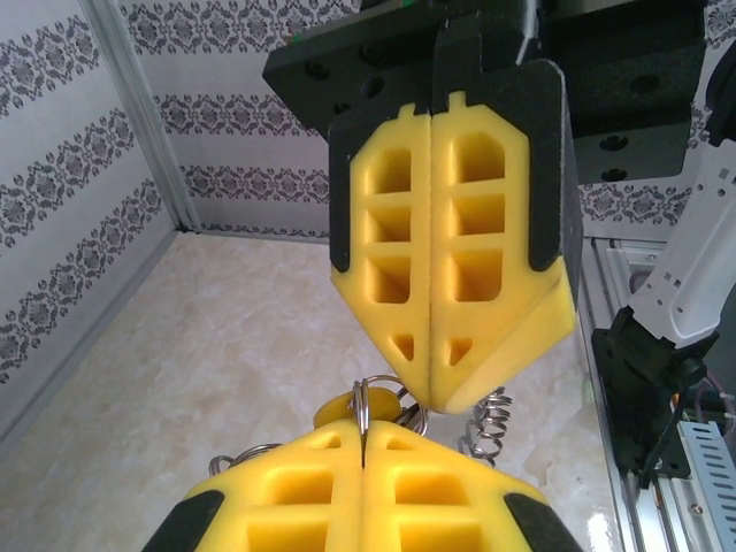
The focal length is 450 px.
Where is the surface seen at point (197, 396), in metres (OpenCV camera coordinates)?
(-0.216, 0.154, 0.596)

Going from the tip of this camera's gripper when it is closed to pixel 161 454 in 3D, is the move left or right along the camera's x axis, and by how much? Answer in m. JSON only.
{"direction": "left", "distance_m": 0.239}

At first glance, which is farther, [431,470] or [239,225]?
[239,225]

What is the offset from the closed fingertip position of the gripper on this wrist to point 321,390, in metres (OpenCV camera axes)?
(-0.051, 0.110, 0.496)

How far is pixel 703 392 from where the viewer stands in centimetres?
53.8

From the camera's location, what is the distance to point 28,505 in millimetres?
505

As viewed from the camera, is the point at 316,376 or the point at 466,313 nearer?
the point at 466,313

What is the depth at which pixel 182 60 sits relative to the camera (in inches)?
27.82

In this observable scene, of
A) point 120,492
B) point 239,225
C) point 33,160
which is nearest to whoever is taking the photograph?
point 120,492

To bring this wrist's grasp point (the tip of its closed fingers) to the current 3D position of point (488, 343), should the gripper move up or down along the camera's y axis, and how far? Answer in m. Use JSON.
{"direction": "up", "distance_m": 0.022}

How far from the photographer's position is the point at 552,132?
83mm

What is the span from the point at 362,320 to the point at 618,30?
0.292ft

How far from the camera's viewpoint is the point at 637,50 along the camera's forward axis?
0.332ft

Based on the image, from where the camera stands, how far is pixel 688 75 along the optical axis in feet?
0.339

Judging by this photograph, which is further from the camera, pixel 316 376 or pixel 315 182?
pixel 315 182

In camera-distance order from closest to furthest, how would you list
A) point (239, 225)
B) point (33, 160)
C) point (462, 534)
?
point (462, 534) → point (33, 160) → point (239, 225)

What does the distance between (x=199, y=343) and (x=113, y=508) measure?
0.236m

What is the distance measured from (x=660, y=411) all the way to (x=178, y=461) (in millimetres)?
555

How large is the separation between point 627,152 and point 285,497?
124mm

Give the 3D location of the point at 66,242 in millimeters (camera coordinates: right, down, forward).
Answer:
(-438, -56, 667)

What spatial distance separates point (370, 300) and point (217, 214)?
875 mm

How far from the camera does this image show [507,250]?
0.282 ft

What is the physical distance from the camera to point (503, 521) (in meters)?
0.058

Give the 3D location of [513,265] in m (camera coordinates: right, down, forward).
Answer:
(0.029, -0.003, 0.085)

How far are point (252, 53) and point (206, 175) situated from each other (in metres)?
0.261

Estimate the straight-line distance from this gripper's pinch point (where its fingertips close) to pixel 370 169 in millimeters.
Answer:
60

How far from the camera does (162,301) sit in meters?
0.733
